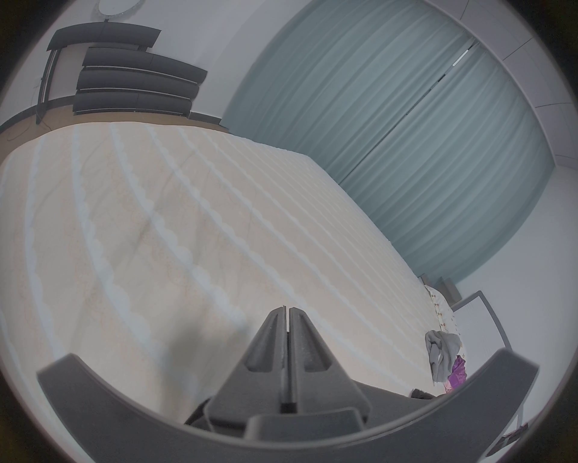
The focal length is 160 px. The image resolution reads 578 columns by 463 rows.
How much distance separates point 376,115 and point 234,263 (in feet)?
5.099

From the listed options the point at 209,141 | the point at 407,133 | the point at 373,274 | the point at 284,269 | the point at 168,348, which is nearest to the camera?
the point at 168,348

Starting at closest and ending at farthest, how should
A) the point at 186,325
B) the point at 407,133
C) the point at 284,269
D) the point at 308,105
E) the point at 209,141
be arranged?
the point at 186,325, the point at 284,269, the point at 209,141, the point at 407,133, the point at 308,105

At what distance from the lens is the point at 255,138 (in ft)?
5.188

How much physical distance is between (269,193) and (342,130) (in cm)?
127.6

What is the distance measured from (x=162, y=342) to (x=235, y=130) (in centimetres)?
214.2

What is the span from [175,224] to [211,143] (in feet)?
0.930

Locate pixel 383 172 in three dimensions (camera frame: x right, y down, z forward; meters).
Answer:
(0.822, -0.518, 1.171)

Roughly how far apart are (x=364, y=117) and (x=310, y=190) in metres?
1.119

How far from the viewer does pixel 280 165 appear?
54.8cm

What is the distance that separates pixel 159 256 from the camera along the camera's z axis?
0.431 feet

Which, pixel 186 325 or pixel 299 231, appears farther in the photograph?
pixel 299 231

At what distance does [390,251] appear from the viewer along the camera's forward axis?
850 mm

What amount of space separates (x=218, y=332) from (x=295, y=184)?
18.53 inches

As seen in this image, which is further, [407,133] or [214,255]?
[407,133]

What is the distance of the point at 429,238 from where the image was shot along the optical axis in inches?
45.97

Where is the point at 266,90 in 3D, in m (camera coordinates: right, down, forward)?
(-0.236, -1.540, 1.326)

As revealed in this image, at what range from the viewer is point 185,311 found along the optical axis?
0.389 ft

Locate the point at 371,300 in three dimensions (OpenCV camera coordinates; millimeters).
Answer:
(202, 165, 335)

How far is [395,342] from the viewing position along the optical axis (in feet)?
0.936

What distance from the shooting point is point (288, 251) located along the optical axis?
26.7cm

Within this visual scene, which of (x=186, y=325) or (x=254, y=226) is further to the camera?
(x=254, y=226)

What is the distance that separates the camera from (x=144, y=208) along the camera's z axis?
0.146 meters
